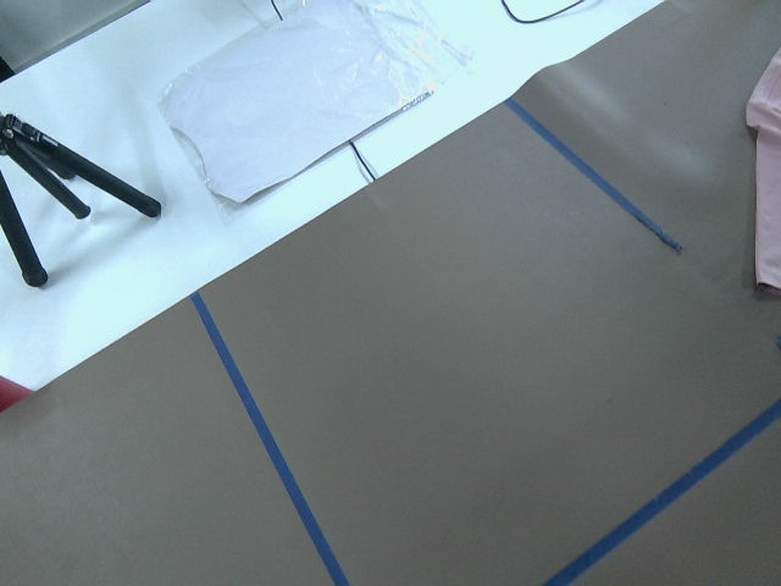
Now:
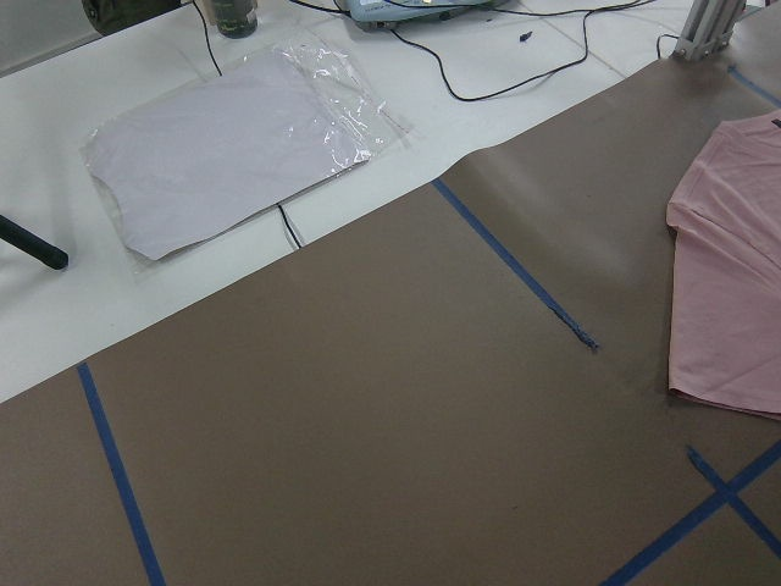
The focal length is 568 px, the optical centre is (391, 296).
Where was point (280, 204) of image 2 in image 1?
[351, 141]
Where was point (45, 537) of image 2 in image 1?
[184, 442]
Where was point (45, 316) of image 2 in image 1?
[148, 260]
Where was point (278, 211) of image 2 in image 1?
[350, 148]
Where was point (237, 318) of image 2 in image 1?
[330, 244]
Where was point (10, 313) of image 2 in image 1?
[116, 259]
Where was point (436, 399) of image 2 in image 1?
[525, 306]
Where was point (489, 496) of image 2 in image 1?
[583, 389]
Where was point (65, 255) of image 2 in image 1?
[158, 204]
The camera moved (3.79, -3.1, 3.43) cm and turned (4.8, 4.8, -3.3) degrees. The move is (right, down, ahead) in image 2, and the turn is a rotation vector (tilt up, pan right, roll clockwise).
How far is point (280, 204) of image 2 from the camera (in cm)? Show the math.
Match in image 1: (351, 141)
Lens distortion: small
With the camera's turn undone = (351, 141) rotated by (-4.8, -4.8, 3.3) degrees = (312, 187)
Parallax in x = 312 - 280 = 32 px
Pixels from centre = 312 - 391 = -79 px
Depth = (focal length * move right - pixels from centre * move ahead) / parallax = (568 * 3.79 - (-79) * 3.43) / 32 = (2152.72 - (-270.97)) / 32 = 2423.69 / 32 = 75.7 cm
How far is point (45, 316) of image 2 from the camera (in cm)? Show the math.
Match in image 1: (148, 260)
Lens distortion: small
With the camera's turn undone = (148, 260) rotated by (-4.8, -4.8, 3.3) degrees = (92, 291)
Parallax in x = 92 - 45 = 47 px
Pixels from centre = 92 - 391 = -299 px
Depth = (focal length * move right - pixels from centre * move ahead) / parallax = (568 * 3.79 - (-299) * 3.43) / 47 = (2152.72 - (-1025.57)) / 47 = 3178.29 / 47 = 67.6 cm
